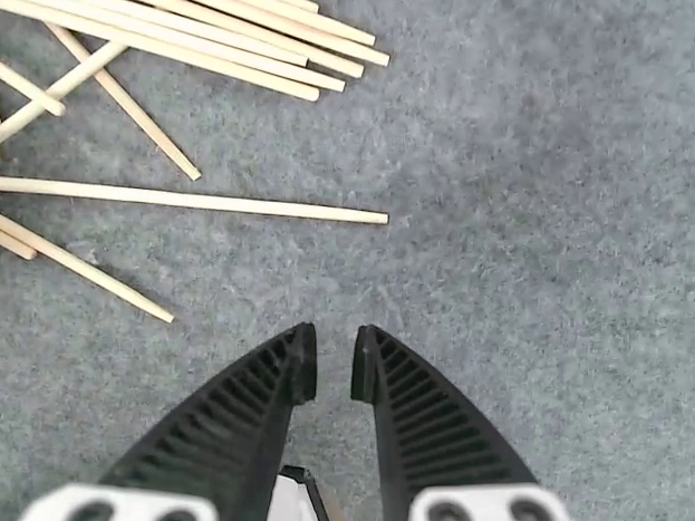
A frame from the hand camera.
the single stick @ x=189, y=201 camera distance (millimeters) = 225
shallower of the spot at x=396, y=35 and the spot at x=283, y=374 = spot at x=283, y=374
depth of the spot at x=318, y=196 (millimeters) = 234
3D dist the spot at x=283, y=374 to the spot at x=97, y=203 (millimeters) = 157
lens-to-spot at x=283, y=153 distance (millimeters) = 230
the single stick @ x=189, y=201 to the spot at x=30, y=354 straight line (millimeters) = 101
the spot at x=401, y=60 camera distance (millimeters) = 230
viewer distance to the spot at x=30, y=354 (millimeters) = 232
